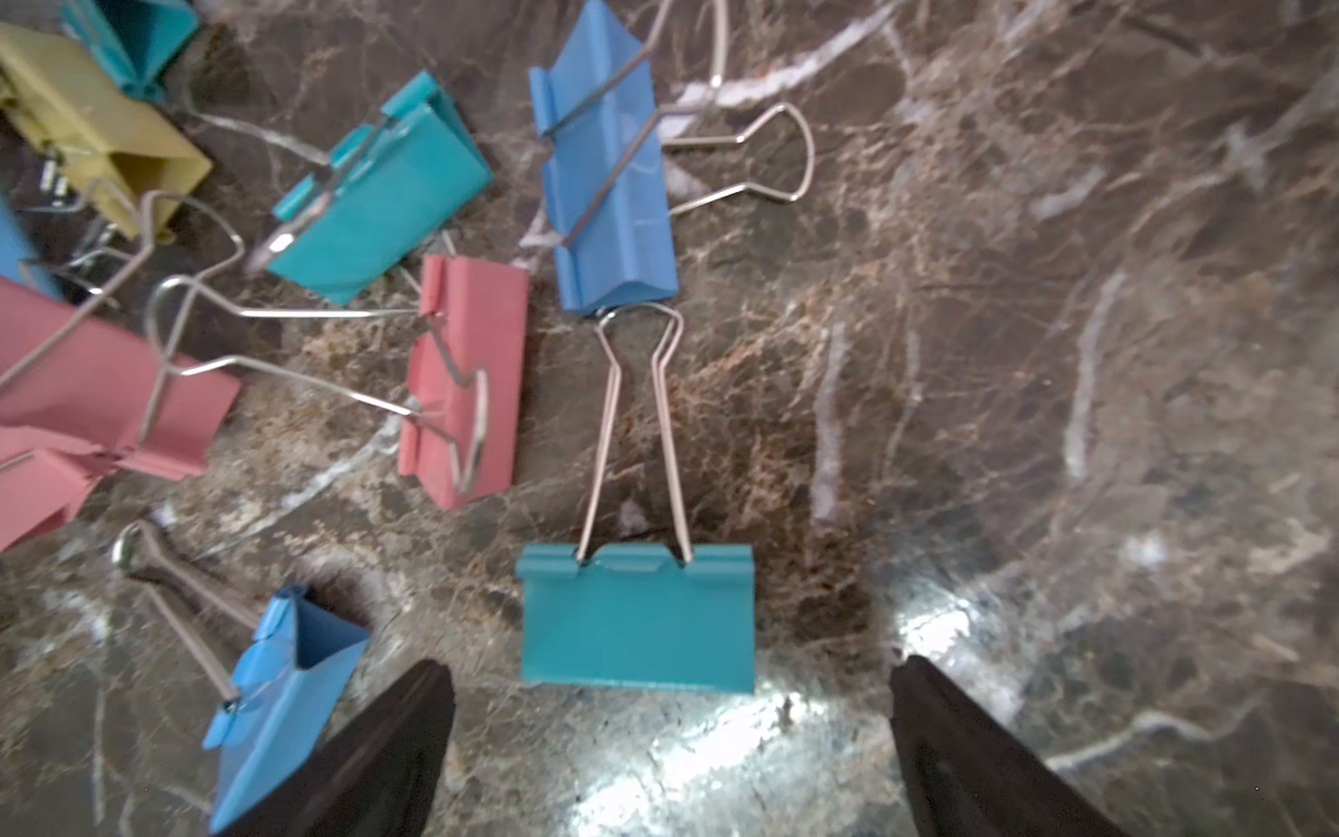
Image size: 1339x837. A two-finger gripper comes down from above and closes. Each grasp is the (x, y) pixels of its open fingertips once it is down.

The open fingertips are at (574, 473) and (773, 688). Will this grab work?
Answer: Yes

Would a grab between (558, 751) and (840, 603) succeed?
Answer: No

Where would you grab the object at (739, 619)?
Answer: [[640, 464], [646, 696]]

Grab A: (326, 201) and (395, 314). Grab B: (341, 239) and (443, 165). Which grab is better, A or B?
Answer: A

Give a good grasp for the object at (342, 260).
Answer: [[303, 296], [492, 113]]

